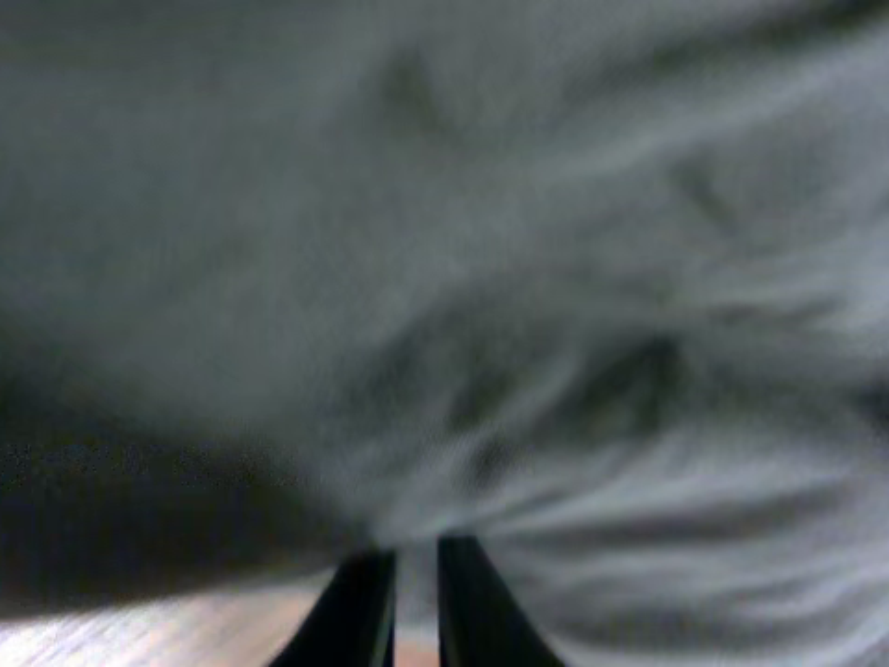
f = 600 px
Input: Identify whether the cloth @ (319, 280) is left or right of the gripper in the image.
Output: left
